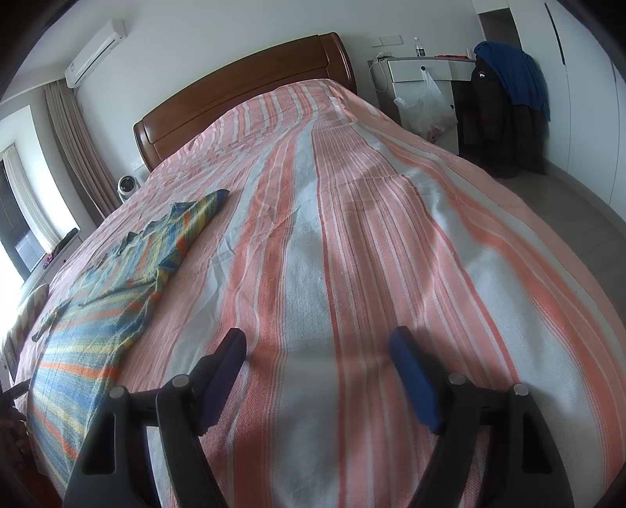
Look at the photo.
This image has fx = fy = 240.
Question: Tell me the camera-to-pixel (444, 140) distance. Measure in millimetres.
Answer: 1184

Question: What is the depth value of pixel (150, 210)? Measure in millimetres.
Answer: 492

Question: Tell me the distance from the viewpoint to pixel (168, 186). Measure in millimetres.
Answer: 672

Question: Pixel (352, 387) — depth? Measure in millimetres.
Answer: 87

